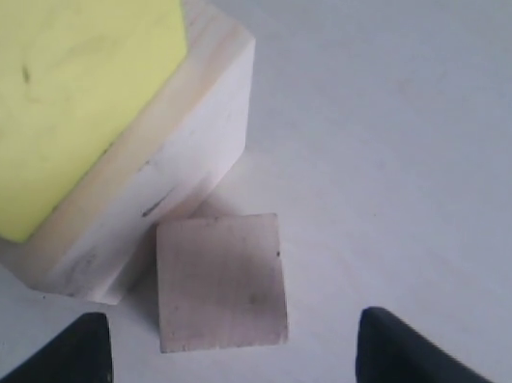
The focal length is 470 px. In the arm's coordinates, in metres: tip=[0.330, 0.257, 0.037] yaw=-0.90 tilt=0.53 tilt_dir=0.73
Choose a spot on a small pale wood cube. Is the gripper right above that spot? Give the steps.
Small pale wood cube: pixel (222, 294)
Spot straight below the gripper: (234, 339)
Error right in the image ≈ -0.004 m
Error up in the image ≈ 0.012 m
Image right, in the arm's axes = (cos(yaw), sin(yaw)) = (cos(-0.90), sin(-0.90)) = (0.622, -0.783)
Image up, in the arm's axes = (-sin(yaw), cos(yaw)) = (0.783, 0.622)
Move = error right × image right + error up × image up = -0.004 × (0.622, -0.783) + 0.012 × (0.783, 0.622) = (0.007, 0.011) m
Goal = tip + move = (0.330, 0.257) + (0.007, 0.011) = (0.337, 0.268) m
Length of the move = √(0.007² + 0.011²) = 0.013 m
Lined up (within 0.02 m)? 0.013 < 0.02, so yes
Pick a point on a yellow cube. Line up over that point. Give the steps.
Yellow cube: pixel (33, 84)
Spot straight below the gripper: (234, 339)
Error right in the image ≈ -0.033 m
Error up in the image ≈ 0.045 m
Image right, in the arm's axes = (cos(yaw), sin(yaw)) = (cos(-0.90), sin(-0.90)) = (0.622, -0.783)
Image up, in the arm's axes = (-sin(yaw), cos(yaw)) = (0.783, 0.622)
Move = error right × image right + error up × image up = -0.033 × (0.622, -0.783) + 0.045 × (0.783, 0.622) = (0.015, 0.054) m
Goal = tip + move = (0.330, 0.257) + (0.015, 0.054) = (0.345, 0.311) m
Length of the move = √(0.015² + 0.054²) = 0.056 m
Lined up to begin with (within 0.02 m)? 0.056 ≥ 0.02, so no
